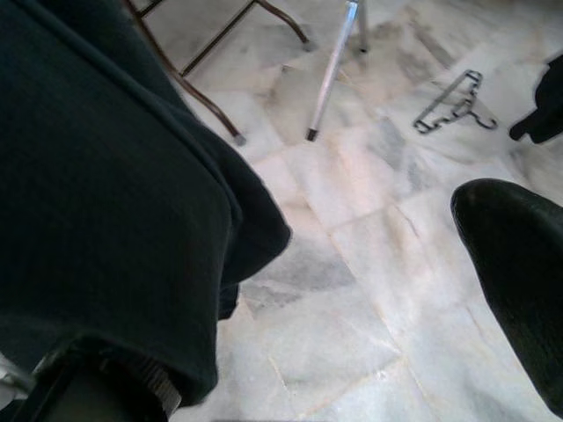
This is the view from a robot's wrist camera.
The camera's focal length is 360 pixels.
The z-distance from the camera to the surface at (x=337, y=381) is 689 mm.
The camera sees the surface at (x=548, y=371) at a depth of 65 mm.
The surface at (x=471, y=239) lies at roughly 86 mm from the camera.
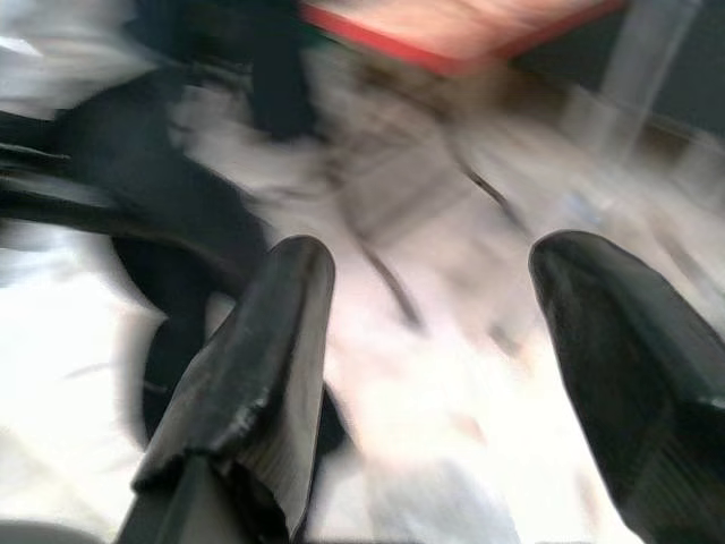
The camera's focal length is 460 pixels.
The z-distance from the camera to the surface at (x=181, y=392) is 64 mm.
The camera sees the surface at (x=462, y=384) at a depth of 955 mm.
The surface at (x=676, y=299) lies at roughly 69 mm from the camera.
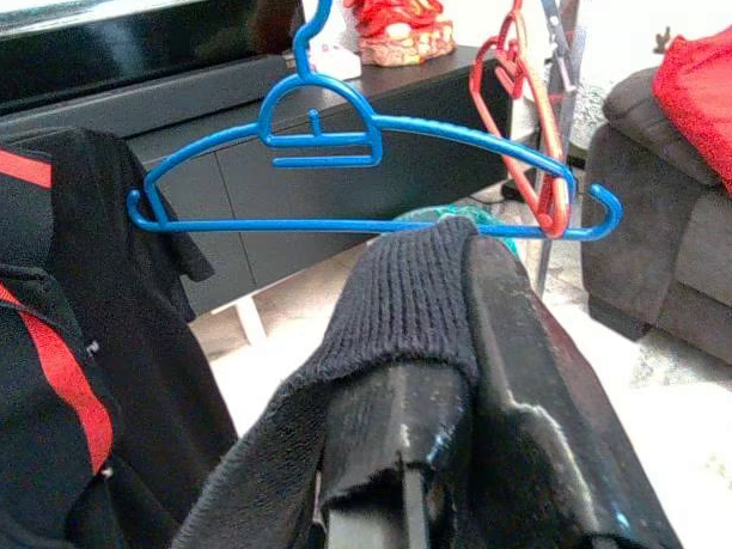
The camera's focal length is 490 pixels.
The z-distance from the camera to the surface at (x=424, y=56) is 1166 mm.
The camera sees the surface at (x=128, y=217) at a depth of 373 mm.
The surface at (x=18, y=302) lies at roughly 241 mm from the camera.
